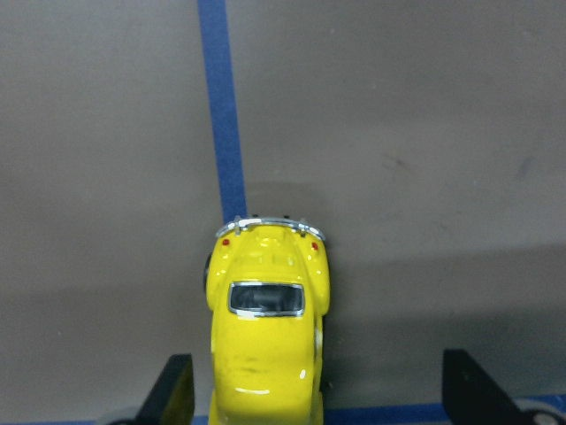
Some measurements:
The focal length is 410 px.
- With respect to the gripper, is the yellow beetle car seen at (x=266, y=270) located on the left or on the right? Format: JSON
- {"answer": "left"}
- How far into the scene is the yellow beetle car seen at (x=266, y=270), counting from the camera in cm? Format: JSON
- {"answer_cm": 14.4}
